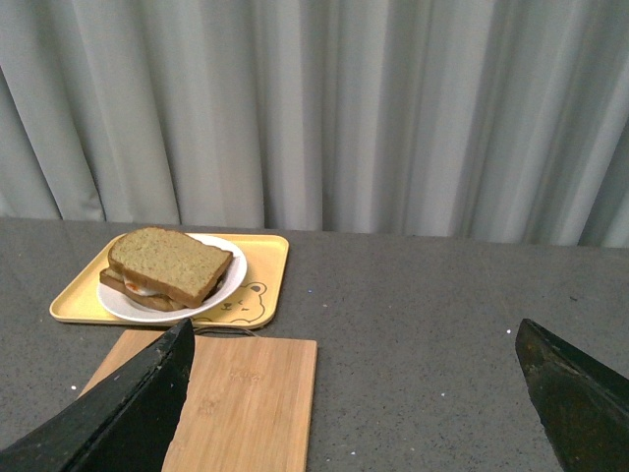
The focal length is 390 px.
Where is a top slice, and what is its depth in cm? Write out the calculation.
Position in the image: (160, 260)
Edges: (118, 239), (217, 282)
Size in the image = sqrt((217 - 118)**2 + (282 - 239)**2) = 108 px
Actual size ~ 15.2 cm
Distance from the camera = focal length * actual size / size in the image = 390 * 15.2 / 108 = 54.9 cm
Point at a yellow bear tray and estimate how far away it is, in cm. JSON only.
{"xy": [250, 307], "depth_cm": 53.7}
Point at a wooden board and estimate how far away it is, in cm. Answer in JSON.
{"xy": [246, 413], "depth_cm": 38.0}
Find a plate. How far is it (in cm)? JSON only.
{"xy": [116, 304], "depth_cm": 50.7}
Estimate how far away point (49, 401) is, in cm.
41.2
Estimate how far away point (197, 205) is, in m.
0.73
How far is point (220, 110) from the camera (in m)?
0.61
